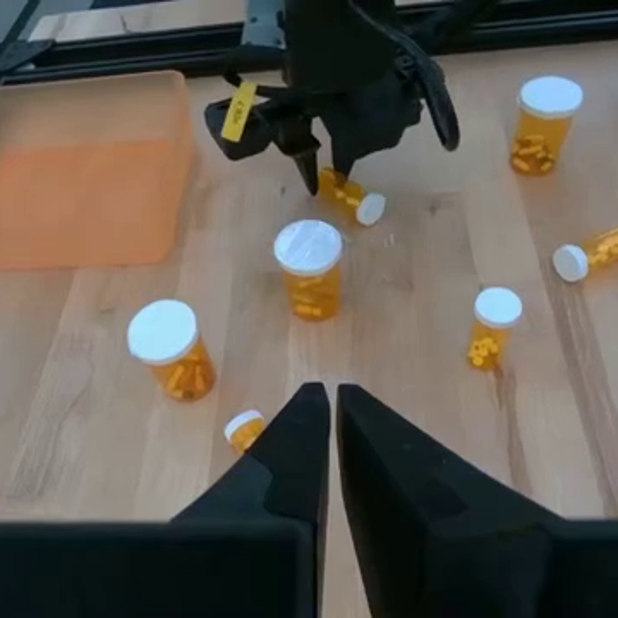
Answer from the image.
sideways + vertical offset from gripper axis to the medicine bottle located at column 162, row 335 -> Go 8.6 cm left and 7.4 cm down.
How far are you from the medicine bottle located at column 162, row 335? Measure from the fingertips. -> I'd put it at 24.9 cm.
